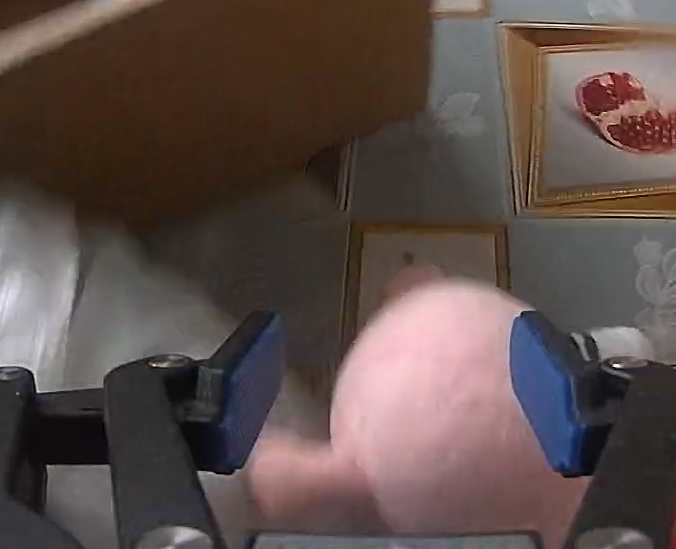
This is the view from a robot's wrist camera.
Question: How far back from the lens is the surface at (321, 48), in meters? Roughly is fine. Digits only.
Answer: 0.31

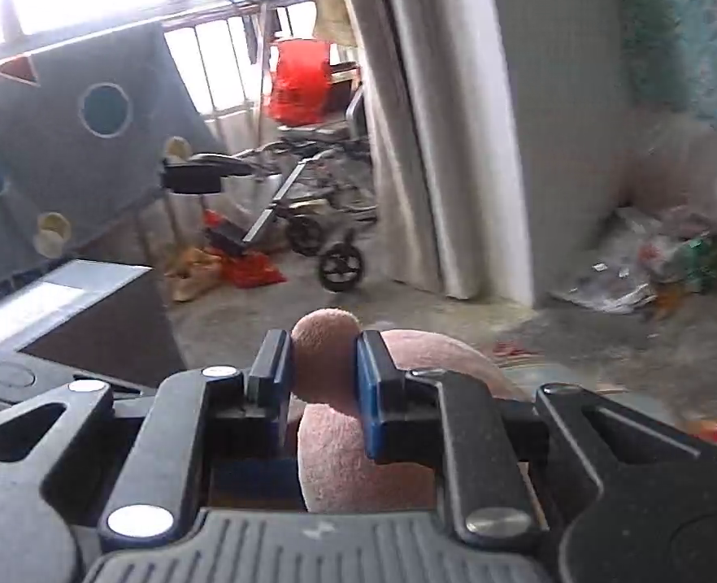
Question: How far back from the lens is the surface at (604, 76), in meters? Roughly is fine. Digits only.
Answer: 1.72

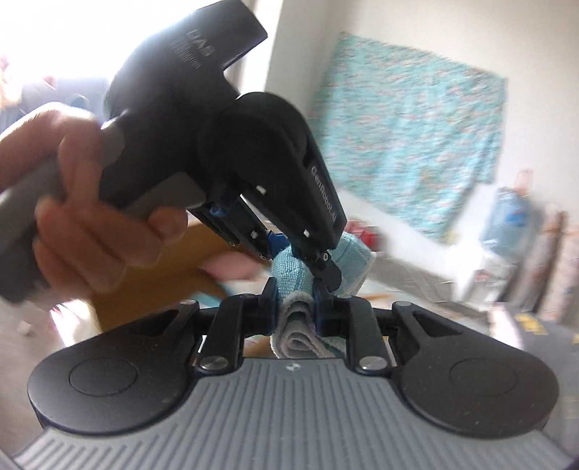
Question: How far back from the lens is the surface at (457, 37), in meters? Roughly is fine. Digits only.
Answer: 1.30

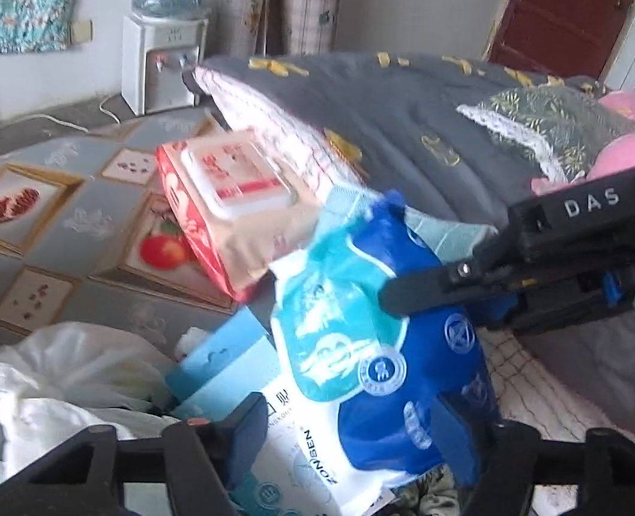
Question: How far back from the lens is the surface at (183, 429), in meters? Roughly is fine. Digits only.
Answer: 0.09

